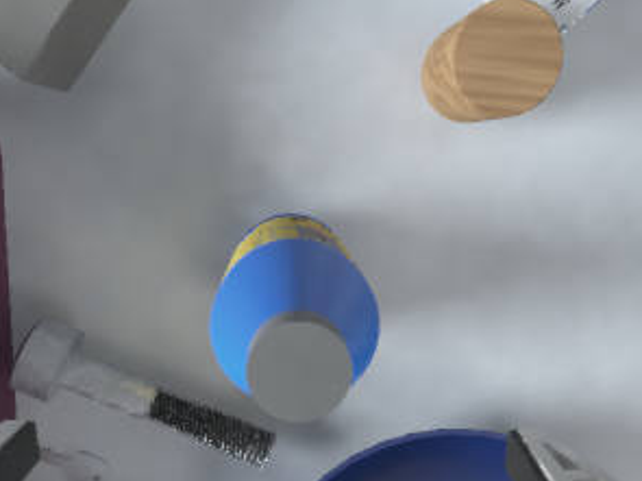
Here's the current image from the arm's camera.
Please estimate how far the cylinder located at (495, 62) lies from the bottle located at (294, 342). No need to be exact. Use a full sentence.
Taking depth into account, the cylinder located at (495, 62) and the bottle located at (294, 342) are 6 in apart.

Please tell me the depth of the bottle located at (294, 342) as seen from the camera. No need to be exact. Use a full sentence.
The bottle located at (294, 342) appears at a camera distance of 7 in.

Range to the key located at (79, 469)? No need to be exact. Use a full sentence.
By my estimate, the key located at (79, 469) is 13 in from the camera.

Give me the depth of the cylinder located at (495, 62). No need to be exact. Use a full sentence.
From the lens, the cylinder located at (495, 62) is about 10 in away.

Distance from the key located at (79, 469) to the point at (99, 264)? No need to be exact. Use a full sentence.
A string stretched from the point at (99, 264) to the key located at (79, 469) would measure 4 in.

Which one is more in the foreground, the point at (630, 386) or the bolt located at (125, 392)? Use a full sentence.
In this photo, of the point at (630, 386) and the bolt located at (125, 392), the one closer to the camera is the bolt located at (125, 392).

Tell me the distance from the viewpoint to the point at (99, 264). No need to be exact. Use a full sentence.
The camera is separated from the point at (99, 264) by 12 in.

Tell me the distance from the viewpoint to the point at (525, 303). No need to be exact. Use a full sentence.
The range from the camera to the point at (525, 303) is 13 in.

